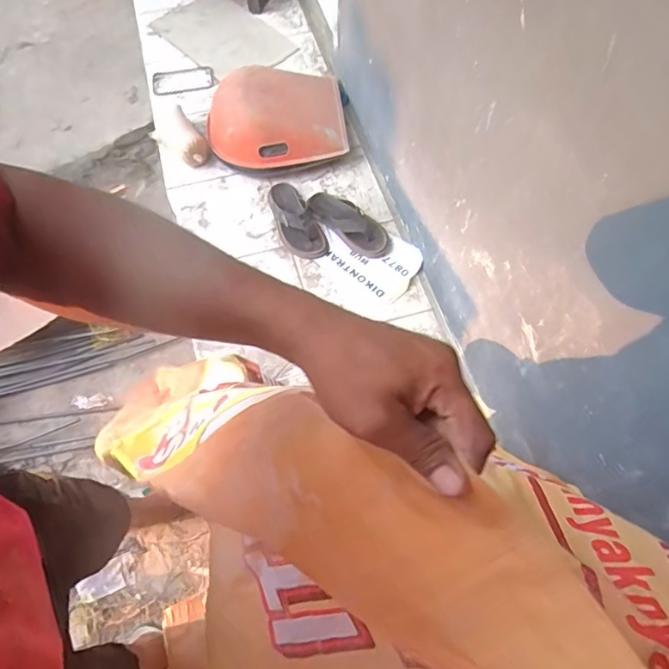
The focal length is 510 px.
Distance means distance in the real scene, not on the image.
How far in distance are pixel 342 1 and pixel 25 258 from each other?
1.55 metres

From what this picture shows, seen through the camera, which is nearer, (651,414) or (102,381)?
(651,414)

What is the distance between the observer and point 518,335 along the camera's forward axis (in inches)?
36.92

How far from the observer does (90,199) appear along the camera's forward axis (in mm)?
342

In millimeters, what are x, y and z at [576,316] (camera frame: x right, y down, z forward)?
(356, -27, 757)

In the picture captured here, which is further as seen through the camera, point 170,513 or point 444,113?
point 170,513

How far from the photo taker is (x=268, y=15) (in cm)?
200.6

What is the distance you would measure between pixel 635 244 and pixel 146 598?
125.9 centimetres

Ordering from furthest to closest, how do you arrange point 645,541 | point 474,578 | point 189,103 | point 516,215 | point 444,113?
point 189,103, point 444,113, point 516,215, point 645,541, point 474,578

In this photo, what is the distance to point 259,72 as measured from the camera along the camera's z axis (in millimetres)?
1552

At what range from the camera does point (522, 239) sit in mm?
852

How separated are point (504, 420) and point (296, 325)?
0.89 m

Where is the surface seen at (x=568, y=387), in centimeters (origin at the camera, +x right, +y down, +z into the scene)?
(36.9, 8.3, 81.1)

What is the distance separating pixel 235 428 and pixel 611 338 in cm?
51.6

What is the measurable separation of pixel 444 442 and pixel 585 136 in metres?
0.52

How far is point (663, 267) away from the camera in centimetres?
57.6

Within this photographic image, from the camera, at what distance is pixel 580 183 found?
66.9 cm

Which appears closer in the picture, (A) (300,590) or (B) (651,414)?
(A) (300,590)

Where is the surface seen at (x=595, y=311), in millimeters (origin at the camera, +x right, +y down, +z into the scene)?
(359, -31, 709)

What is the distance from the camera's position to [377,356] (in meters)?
0.29

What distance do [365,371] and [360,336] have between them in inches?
0.83

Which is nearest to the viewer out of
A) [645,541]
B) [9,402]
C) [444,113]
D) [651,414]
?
[645,541]

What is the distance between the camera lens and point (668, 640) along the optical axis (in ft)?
1.40
